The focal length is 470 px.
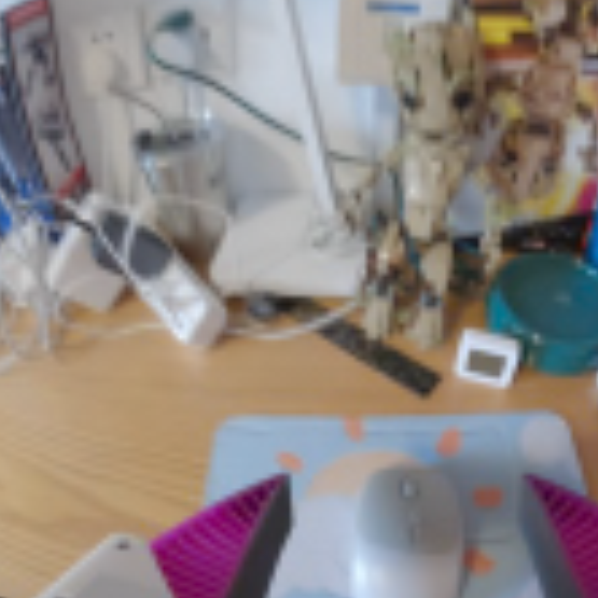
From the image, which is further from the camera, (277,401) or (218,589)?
(277,401)

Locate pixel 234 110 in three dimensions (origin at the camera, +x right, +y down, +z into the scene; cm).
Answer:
(-7.7, -20.0, 47.9)

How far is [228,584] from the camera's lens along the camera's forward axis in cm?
9.4

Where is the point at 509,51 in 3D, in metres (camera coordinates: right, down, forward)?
(0.164, -0.209, 0.324)

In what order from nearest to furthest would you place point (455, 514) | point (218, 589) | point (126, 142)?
point (218, 589) → point (455, 514) → point (126, 142)

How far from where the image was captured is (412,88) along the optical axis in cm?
32.1

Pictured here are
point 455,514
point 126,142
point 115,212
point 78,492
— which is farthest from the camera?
point 126,142

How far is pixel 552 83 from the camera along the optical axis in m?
0.334

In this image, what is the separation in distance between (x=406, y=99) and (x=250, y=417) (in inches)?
11.01

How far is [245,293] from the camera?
454 mm

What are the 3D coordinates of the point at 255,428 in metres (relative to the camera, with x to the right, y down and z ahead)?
(-0.037, 0.102, 0.366)

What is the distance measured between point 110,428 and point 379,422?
23.4cm

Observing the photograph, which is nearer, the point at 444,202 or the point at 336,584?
the point at 336,584

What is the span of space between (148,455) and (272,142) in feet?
1.124

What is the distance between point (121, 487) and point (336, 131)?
0.402 m

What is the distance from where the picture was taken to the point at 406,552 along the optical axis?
239 mm

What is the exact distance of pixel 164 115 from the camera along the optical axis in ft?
1.606

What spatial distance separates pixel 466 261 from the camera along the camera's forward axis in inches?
17.73

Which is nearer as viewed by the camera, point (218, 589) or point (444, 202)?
point (218, 589)

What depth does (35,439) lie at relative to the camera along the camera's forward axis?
0.378m

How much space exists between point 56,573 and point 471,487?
0.338 metres

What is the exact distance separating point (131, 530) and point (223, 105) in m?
0.412

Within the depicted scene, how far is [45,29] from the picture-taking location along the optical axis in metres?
0.409
